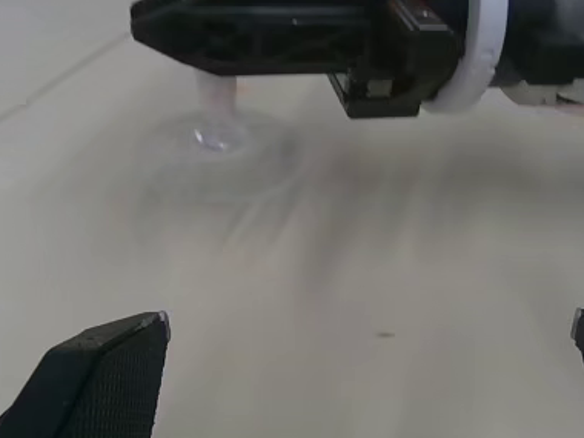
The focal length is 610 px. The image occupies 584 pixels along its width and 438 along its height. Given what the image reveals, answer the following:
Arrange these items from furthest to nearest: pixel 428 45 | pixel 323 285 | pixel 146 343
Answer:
pixel 323 285 > pixel 428 45 > pixel 146 343

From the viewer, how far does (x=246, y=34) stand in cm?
19.2

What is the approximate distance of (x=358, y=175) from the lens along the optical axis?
0.314m

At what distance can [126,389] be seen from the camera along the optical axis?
82mm

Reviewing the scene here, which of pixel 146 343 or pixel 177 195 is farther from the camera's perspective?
pixel 177 195

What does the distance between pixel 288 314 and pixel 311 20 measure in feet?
0.363

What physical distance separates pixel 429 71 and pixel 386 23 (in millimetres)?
20

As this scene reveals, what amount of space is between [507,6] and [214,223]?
0.151 metres

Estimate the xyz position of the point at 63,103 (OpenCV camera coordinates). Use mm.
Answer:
(-128, -64, 353)

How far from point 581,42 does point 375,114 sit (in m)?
0.074

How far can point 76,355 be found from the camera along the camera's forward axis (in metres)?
0.075

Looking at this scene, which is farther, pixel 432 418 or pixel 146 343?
pixel 432 418

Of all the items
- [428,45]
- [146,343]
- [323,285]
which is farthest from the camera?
[323,285]

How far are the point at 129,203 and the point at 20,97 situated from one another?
119 mm

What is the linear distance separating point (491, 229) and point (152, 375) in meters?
0.225

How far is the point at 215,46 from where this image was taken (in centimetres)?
19.4

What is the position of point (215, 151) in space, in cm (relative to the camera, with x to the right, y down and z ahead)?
(-3.9, -3.5, 32.3)

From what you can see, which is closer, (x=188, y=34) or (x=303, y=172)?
(x=188, y=34)

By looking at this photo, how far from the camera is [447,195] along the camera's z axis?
0.304 metres

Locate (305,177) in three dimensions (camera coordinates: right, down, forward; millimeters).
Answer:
(7, -20, 310)

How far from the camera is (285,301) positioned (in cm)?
24.7

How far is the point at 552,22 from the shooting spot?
0.211m

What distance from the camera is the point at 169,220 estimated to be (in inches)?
11.11
